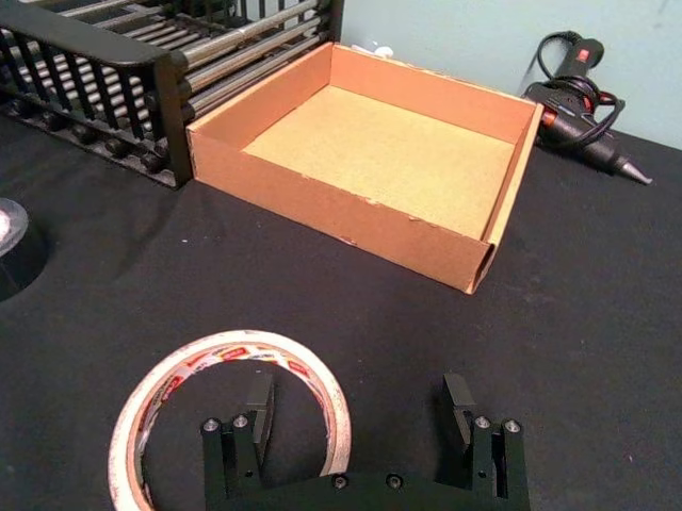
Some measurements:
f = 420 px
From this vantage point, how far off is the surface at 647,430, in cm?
19.1 cm.

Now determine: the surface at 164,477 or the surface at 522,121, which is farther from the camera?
The surface at 522,121.

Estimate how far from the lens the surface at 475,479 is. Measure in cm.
14.0 cm.

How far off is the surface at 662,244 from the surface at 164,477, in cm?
33.3 cm.

